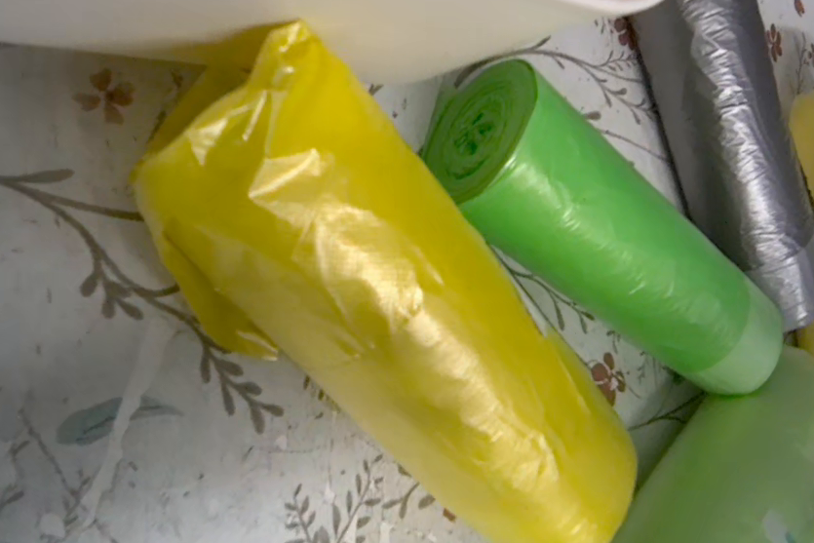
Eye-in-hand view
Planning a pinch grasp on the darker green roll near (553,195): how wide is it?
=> 39 millimetres.
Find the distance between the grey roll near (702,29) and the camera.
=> 225 millimetres.
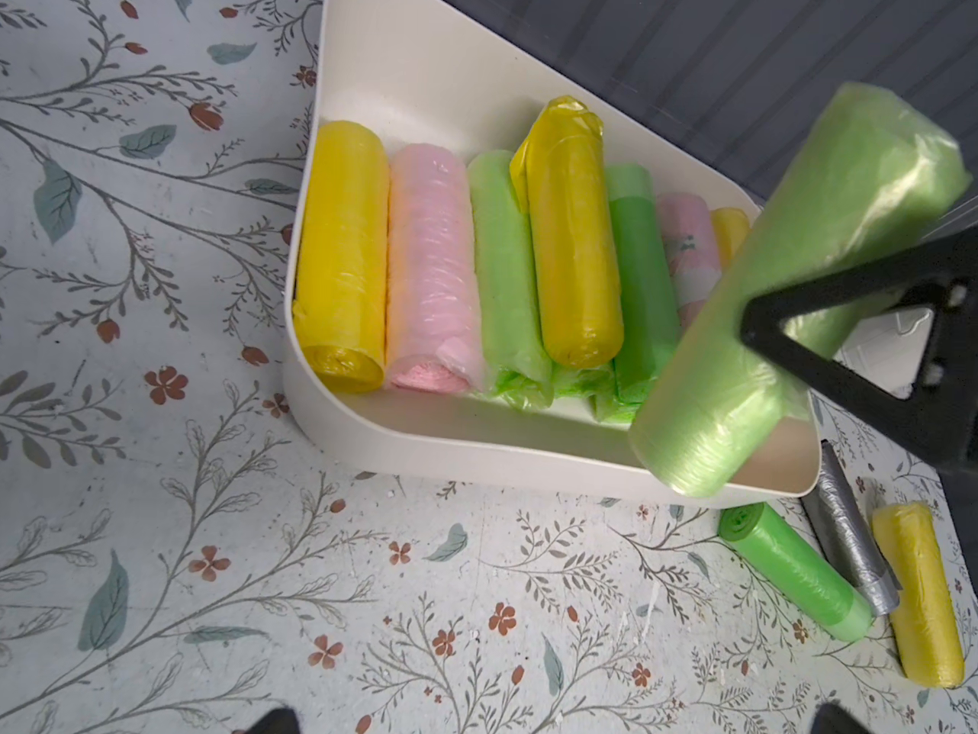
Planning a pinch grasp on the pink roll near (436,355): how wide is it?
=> 45 millimetres.
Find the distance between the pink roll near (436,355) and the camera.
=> 256 millimetres.
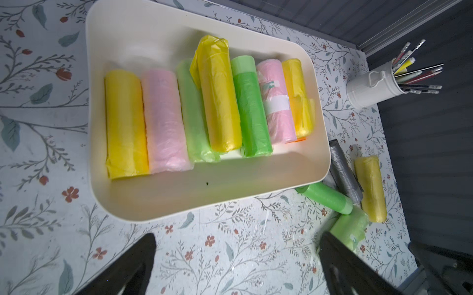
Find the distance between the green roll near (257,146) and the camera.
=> 242 millimetres.
